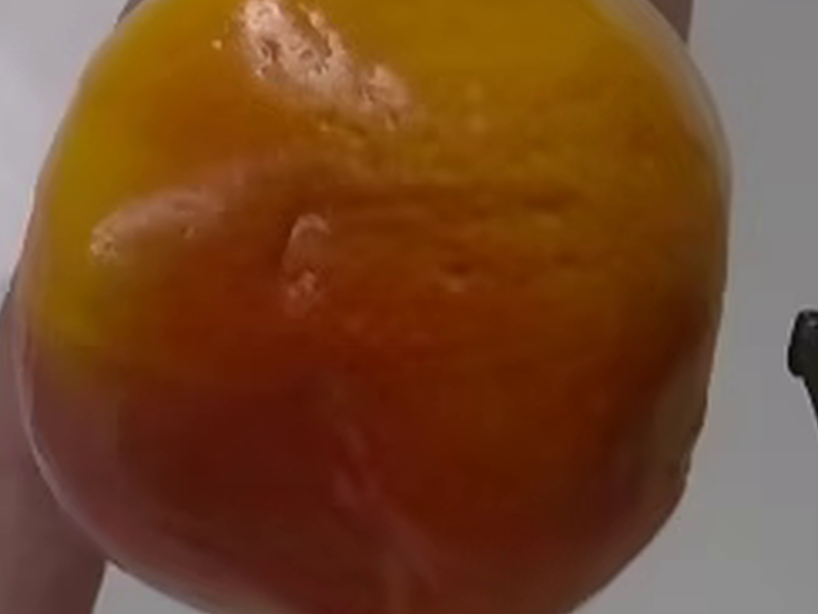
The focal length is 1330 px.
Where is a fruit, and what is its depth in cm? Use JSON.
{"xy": [370, 280], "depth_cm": 9.4}
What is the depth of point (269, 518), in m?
0.099
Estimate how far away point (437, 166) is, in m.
0.094
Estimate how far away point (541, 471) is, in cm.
9.5
